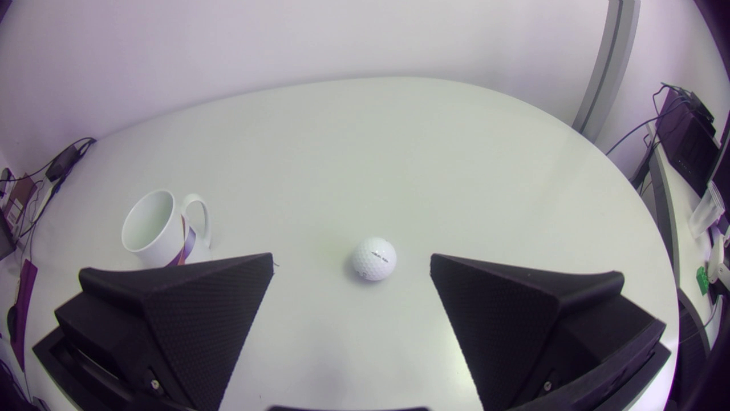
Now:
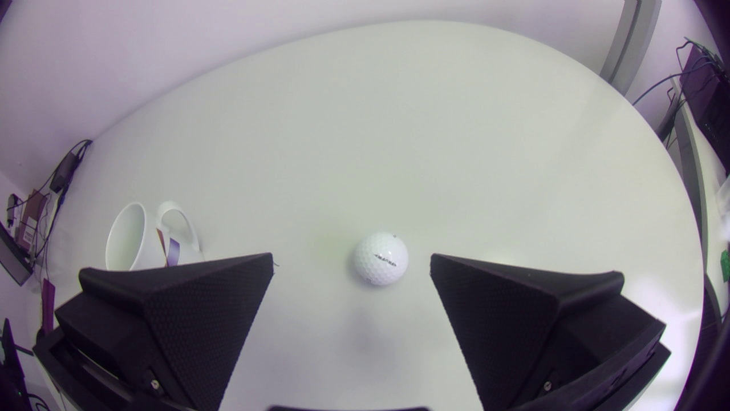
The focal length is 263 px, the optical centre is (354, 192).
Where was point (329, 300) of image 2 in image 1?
[327, 296]
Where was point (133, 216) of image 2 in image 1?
[158, 201]
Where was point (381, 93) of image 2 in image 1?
[379, 135]
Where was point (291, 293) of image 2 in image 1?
[293, 288]
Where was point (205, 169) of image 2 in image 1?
[217, 181]
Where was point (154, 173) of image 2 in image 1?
[164, 179]
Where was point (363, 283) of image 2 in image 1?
[360, 282]
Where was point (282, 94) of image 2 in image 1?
[292, 127]
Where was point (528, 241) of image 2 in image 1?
[498, 255]
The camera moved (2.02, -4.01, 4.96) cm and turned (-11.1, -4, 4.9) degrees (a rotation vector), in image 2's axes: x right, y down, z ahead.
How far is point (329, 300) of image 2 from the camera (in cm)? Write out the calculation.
In image 1: (327, 296)
Lens distortion: too large to triangulate
Depth by eye ≈ 21.9 cm
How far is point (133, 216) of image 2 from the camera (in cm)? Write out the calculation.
In image 1: (158, 201)
Lens distortion: too large to triangulate
Depth by eye ≈ 19.7 cm
